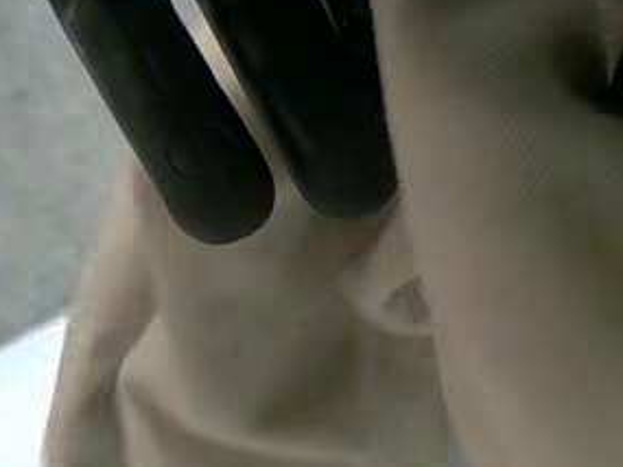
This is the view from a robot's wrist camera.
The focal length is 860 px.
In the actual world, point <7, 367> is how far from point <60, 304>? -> roughly 8.5 centimetres
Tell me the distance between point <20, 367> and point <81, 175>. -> roughly 16.7 centimetres
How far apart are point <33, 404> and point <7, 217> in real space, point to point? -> roughly 19.0 centimetres
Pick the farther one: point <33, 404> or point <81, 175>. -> point <81, 175>
